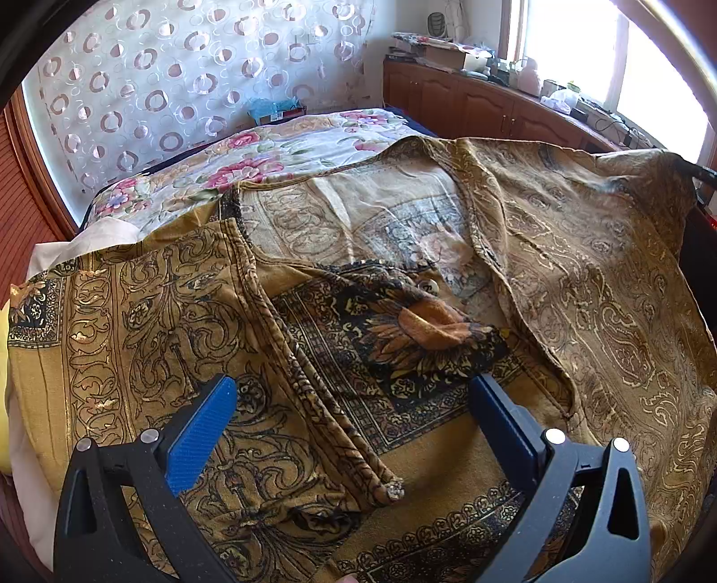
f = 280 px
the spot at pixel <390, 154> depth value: 228 millimeters
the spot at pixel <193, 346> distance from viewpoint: 113 millimeters
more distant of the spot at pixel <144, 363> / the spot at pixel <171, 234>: The spot at pixel <171, 234>
